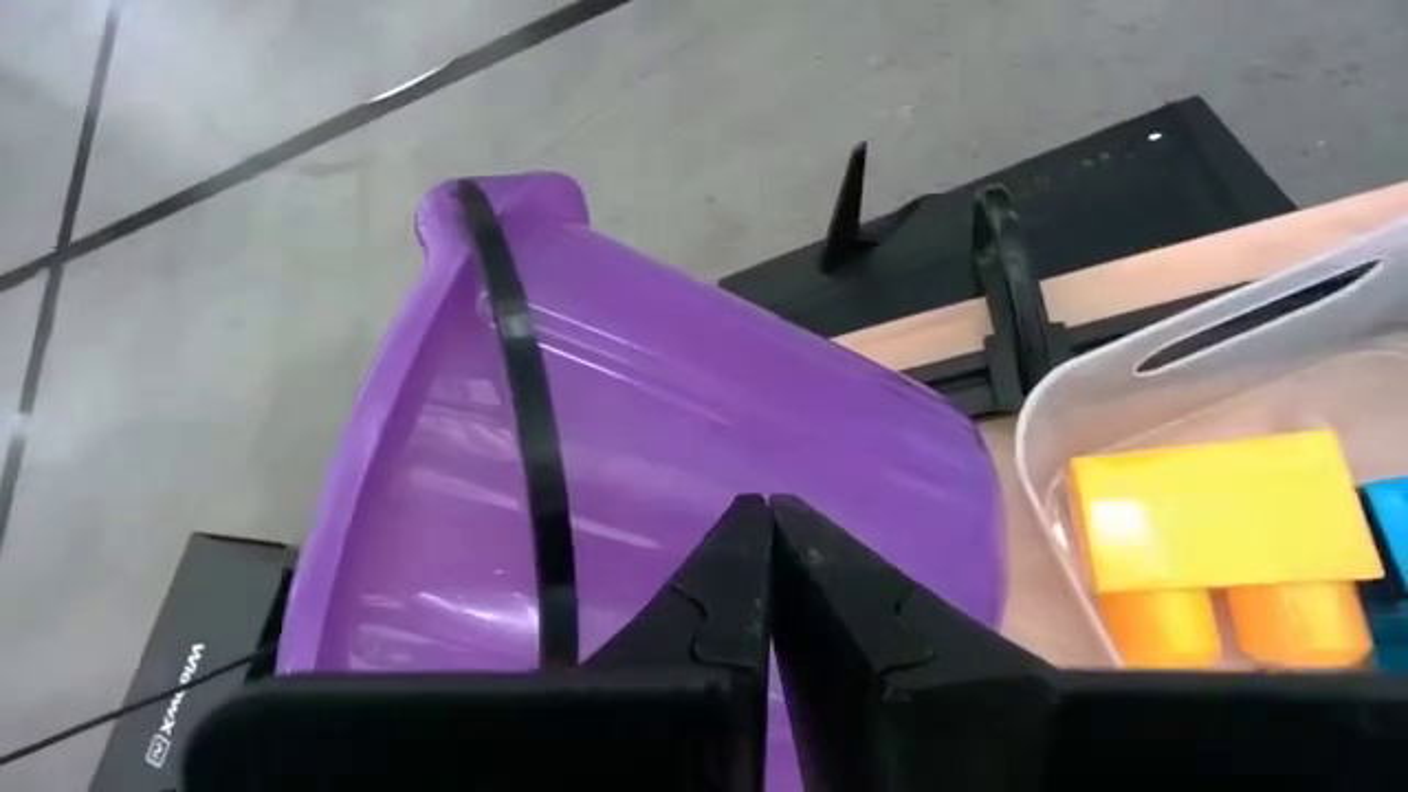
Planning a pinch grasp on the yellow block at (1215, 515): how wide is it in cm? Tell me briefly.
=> 4 centimeters
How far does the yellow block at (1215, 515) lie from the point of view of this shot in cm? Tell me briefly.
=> Roughly 18 centimeters.
